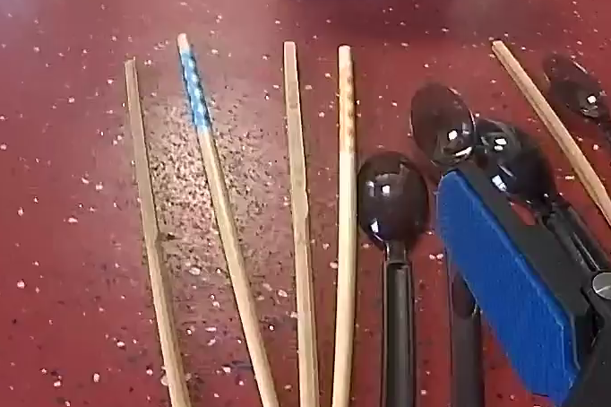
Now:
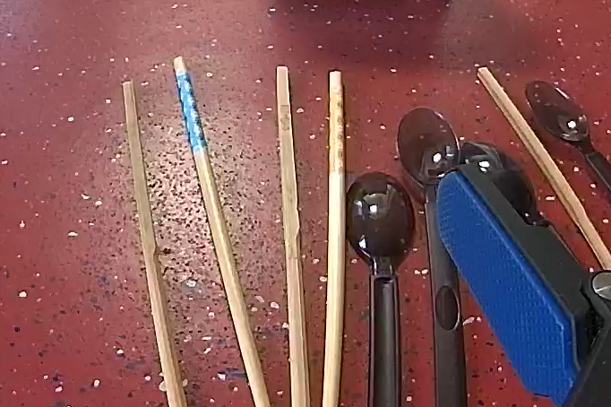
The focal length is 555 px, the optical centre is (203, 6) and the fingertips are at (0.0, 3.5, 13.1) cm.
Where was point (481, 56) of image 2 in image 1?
[495, 29]
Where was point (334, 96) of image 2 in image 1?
[344, 71]
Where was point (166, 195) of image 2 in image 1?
[169, 177]
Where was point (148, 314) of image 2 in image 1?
[150, 304]
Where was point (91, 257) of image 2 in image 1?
[92, 244]
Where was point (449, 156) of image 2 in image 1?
[465, 133]
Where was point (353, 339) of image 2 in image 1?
[365, 328]
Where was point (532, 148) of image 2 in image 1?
[550, 125]
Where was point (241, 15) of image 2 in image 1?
out of view
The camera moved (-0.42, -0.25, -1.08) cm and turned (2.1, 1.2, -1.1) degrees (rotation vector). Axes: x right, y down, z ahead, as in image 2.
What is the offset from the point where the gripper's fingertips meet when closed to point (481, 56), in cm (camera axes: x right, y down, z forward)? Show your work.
Match in image 1: (495, 29)
Lens distortion: too large to triangulate
Estimated depth ≈ 31.8 cm
Right of the camera ≈ 17.6 cm
Down from the camera ≈ 3.2 cm
Offset = (right, down, depth) - fingertips = (17.6, 3.2, 31.8) - (0.0, 3.5, 13.1) = (17.6, -0.3, 18.7) cm
Between the fingers? no
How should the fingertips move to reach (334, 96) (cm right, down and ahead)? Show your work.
Match in image 1: (344, 71)
Lens distortion: small
With the camera's turn undone = (344, 71) rotated by (-2.1, -1.2, 1.1) degrees = (331, 94)
Parallax in x = 331 - 334 = -3 px, too small to triangulate
Estimated depth ≈ 28.6 cm
Right of the camera ≈ 7.0 cm
Down from the camera ≈ 4.8 cm
Offset = (right, down, depth) - fingertips = (7.0, 4.8, 28.6) - (0.0, 3.5, 13.1) = (7.0, 1.3, 15.5) cm
Between the fingers? no
